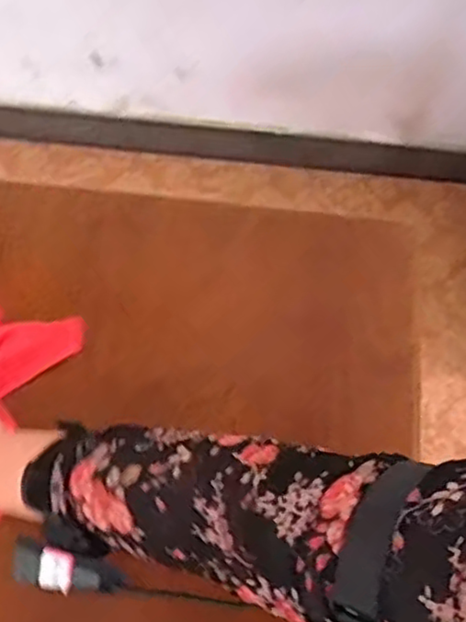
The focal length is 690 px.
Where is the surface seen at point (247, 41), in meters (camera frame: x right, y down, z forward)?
(0.033, -0.587, 1.653)

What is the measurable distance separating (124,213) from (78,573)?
12.07 inches

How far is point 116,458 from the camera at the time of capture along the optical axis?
14.91 inches

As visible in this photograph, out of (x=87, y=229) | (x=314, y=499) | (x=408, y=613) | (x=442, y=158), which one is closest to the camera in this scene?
(x=408, y=613)

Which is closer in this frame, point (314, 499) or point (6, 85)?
point (314, 499)

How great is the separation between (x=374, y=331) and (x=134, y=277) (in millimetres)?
209

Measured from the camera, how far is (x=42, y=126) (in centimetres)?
160.0

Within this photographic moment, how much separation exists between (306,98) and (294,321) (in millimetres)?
1282

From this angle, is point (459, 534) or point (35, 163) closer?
point (459, 534)

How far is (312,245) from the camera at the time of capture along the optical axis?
23.68 inches

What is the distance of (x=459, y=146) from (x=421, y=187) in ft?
0.539

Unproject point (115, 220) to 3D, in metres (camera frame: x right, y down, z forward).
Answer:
(-0.098, -0.072, 0.593)

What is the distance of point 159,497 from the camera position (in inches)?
13.62

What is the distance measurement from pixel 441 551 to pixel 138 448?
0.189m

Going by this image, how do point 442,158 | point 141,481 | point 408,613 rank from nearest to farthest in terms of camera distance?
1. point 408,613
2. point 141,481
3. point 442,158

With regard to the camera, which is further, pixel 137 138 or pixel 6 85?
pixel 137 138

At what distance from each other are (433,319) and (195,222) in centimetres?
104.4

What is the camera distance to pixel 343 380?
0.582 m

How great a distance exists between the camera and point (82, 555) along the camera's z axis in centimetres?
41.7

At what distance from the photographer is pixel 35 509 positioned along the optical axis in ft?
1.386

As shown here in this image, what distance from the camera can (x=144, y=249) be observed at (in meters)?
0.584

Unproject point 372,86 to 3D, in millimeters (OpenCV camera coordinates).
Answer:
(312, -489, 1643)

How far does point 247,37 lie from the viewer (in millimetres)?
1655
